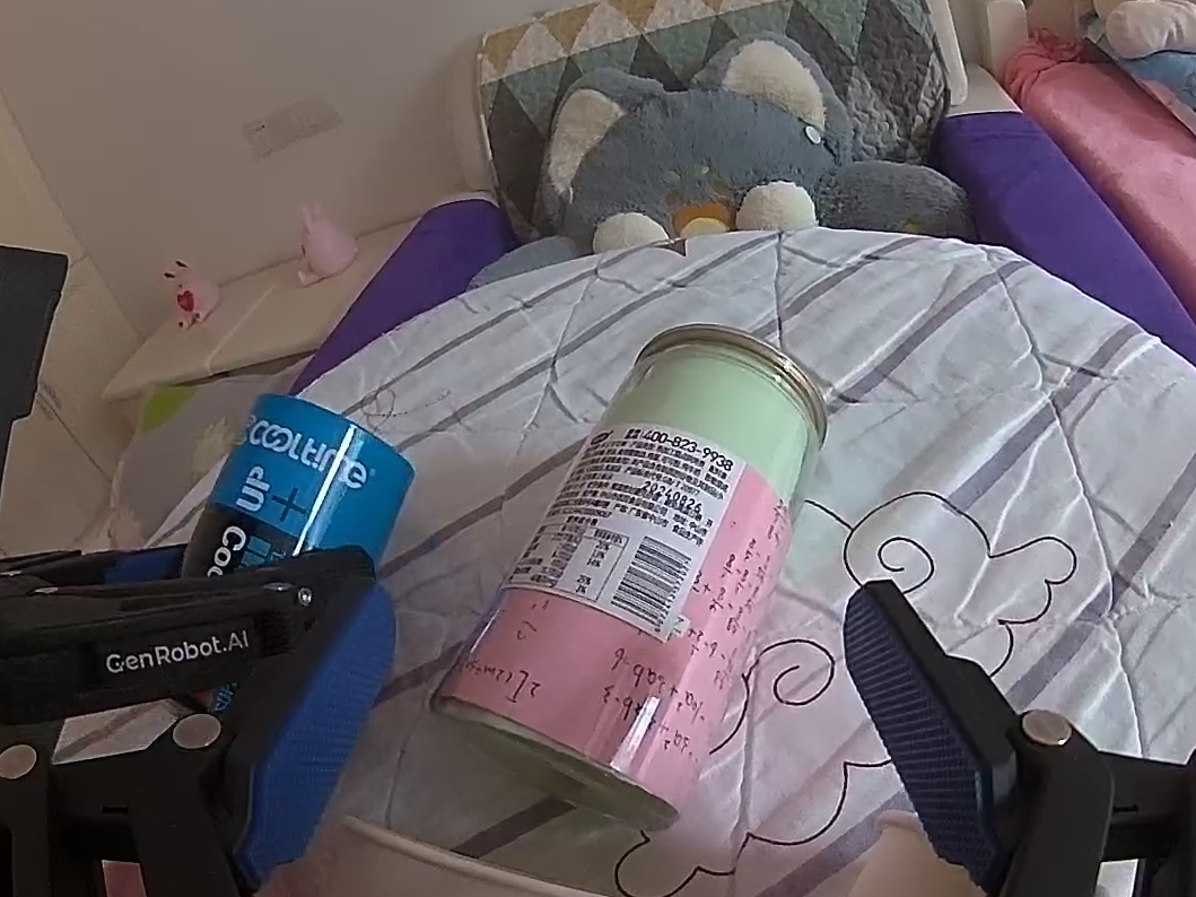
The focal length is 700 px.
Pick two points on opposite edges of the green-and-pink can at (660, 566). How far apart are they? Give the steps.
Real span ≈ 6.0 cm
Opposite edges: (553, 503), (758, 625)
Apparent span = √((758 - 553)² + (625 - 503)²) = 239 px
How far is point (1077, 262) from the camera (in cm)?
48.1
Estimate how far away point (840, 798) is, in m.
0.15
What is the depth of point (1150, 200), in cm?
53.1
